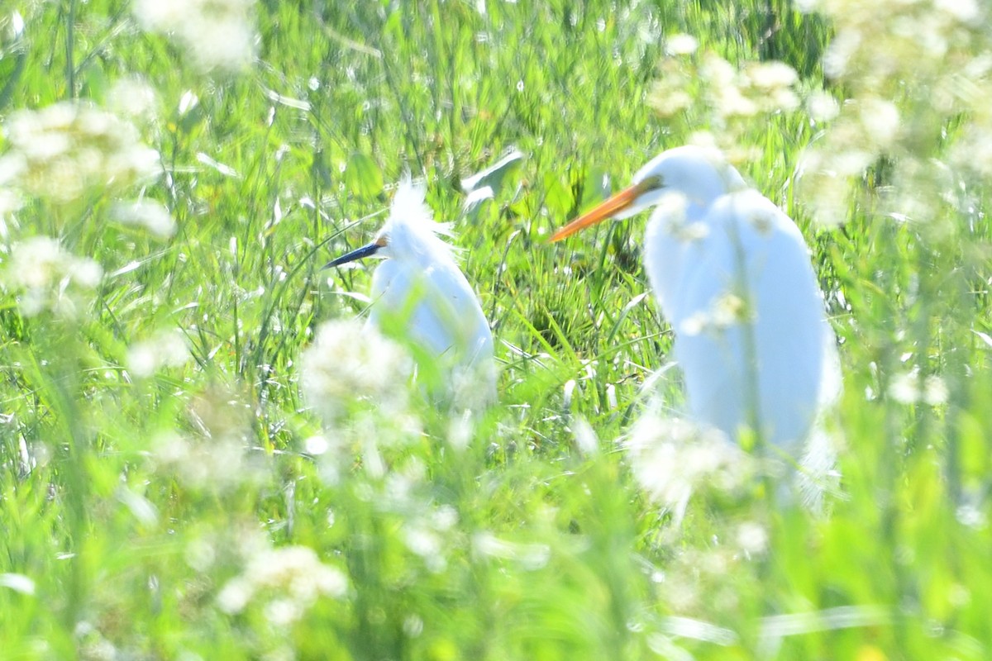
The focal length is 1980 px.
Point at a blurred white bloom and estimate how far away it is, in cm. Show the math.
Location: (683, 460)
Endpoints: (625, 447), (751, 473)
Apparent size = √((751 - 625)² + (473 - 447)²) = 129 px
Physical size ≈ 7.5 cm
Depth = focal length × physical size / apparent size = 1980 × 7.5 / 129 = 115.1 cm
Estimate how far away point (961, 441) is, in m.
1.178
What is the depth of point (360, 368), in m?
1.041
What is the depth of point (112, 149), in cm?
109.2
